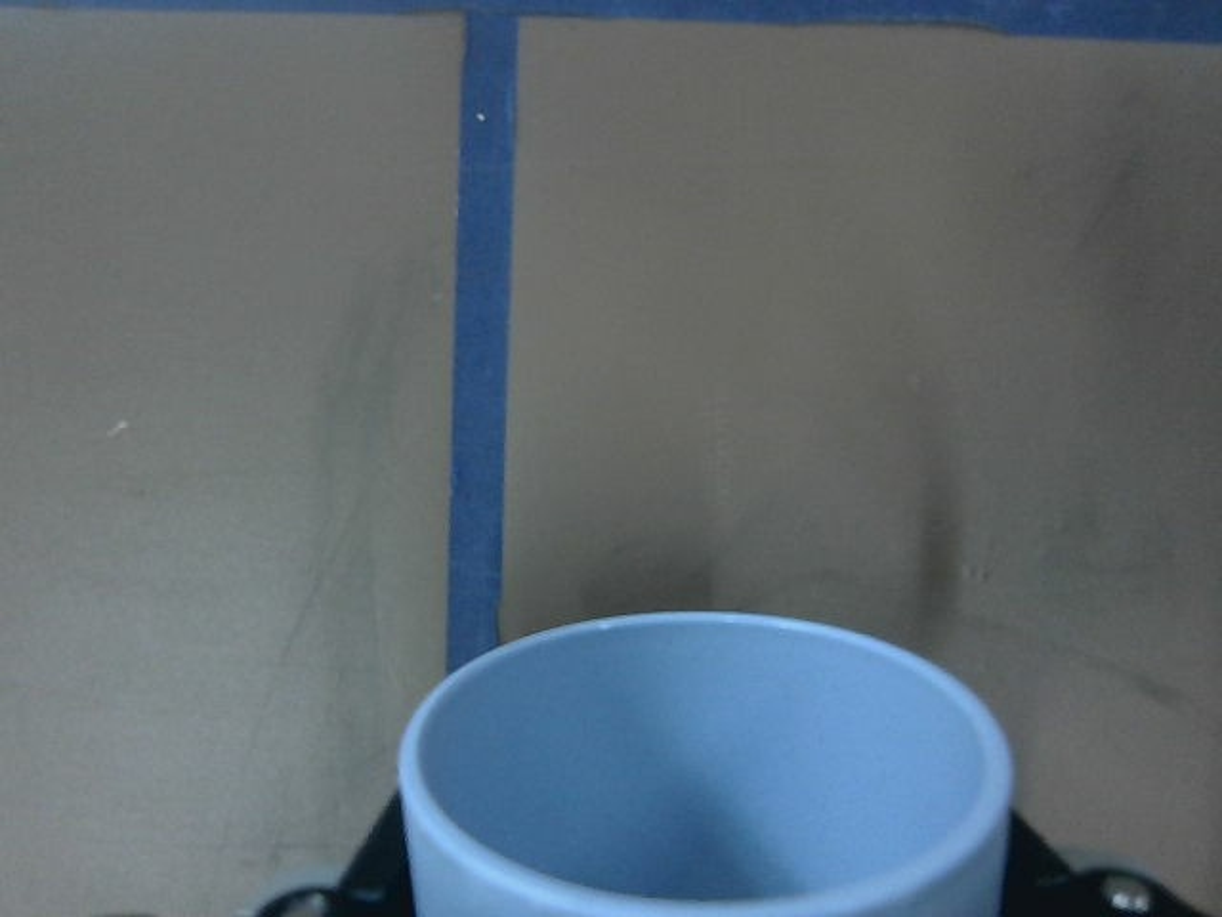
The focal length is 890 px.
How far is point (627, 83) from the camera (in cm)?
15.9
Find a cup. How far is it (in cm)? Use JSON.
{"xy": [669, 763], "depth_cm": 14.4}
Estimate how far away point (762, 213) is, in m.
0.161
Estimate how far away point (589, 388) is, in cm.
16.3
